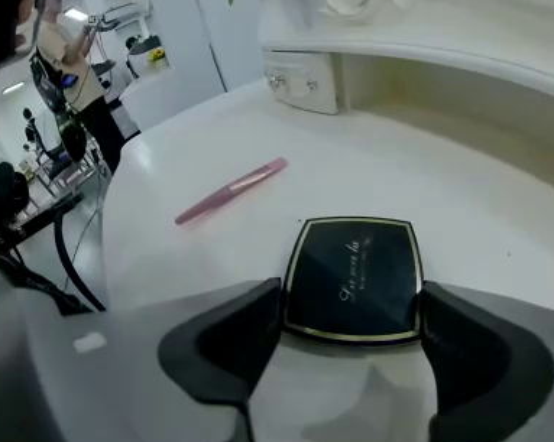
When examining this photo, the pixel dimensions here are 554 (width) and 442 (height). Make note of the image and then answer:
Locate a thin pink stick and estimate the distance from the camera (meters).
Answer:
[230,192], 0.193 meters

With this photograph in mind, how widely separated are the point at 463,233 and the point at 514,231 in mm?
38

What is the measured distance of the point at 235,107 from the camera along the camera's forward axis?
350 millimetres

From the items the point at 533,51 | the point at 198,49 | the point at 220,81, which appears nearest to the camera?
the point at 533,51

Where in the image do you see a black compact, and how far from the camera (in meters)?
[355, 275], 0.101 meters

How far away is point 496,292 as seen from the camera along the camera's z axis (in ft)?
0.26

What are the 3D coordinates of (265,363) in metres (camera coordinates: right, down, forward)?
(-0.008, 0.060, 0.090)

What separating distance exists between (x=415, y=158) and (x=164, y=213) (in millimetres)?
236

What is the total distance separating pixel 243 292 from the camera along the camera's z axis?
8.8 centimetres

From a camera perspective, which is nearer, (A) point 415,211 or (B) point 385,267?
(B) point 385,267

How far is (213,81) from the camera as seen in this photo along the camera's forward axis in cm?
123.7

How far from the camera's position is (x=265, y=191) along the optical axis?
0.19m

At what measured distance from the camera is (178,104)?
126.6 cm

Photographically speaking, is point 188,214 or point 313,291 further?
point 188,214

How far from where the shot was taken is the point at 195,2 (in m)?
0.88

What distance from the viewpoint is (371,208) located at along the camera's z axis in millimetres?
142

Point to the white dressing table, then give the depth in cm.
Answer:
(540, 236), 7.7 cm

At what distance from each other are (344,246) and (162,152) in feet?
0.99

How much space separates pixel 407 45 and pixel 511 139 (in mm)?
149

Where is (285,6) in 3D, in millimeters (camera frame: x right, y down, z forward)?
(-15, -386, 295)
